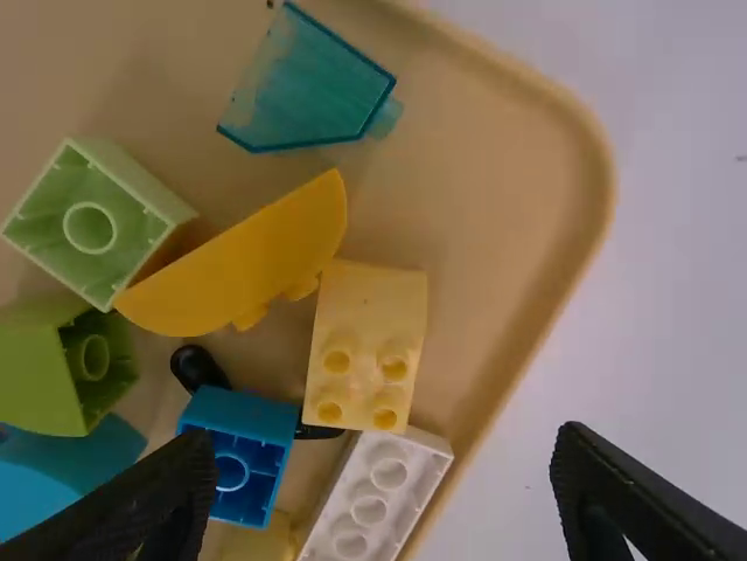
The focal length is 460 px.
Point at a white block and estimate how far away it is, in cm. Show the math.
Location: (376, 497)
Edges: (335, 483), (416, 522)
Size in the image = sqrt((416 - 335)^2 + (522 - 483)^2) = 90 px
Physical size: about 3.2 cm
Depth = focal length * physical size / size in the image = 460 * 3.2 / 90 = 16.4 cm
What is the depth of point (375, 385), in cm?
13.7
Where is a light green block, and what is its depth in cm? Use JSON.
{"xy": [95, 223], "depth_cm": 11.8}
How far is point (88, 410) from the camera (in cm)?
12.4
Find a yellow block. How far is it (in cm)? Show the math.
Location: (368, 344)
Edges: (355, 429), (378, 265)
Size in the image = sqrt((378 - 355)^2 + (429 - 265)^2) = 166 px
Physical size: about 5.0 cm
Depth = focal length * physical size / size in the image = 460 * 5.0 / 166 = 13.9 cm
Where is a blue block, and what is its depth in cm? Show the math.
Location: (239, 454)
Edges: (213, 519), (245, 393)
Size in the image = sqrt((245 - 213)^2 + (519 - 393)^2) = 130 px
Physical size: about 3.9 cm
Depth = focal length * physical size / size in the image = 460 * 3.9 / 130 = 13.8 cm
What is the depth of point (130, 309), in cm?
11.4
